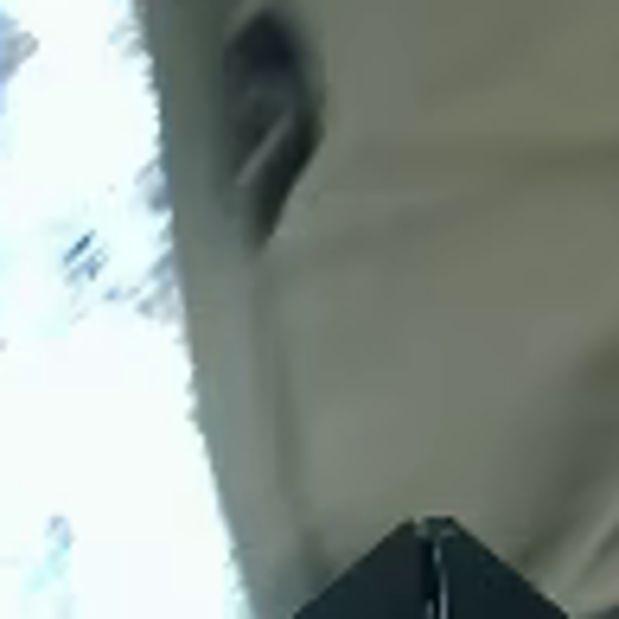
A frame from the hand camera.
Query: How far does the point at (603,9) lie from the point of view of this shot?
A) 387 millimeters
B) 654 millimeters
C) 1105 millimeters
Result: A
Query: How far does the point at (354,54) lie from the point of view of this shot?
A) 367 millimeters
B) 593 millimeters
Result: A
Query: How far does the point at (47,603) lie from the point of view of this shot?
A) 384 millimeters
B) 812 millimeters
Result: A
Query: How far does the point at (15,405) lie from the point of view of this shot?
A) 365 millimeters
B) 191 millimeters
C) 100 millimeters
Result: A
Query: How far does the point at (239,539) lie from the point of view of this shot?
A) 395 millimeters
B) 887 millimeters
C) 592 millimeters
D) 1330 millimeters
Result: A
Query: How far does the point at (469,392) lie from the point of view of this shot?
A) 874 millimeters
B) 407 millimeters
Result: B
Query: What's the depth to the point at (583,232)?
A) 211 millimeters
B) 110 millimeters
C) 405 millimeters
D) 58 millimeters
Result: C
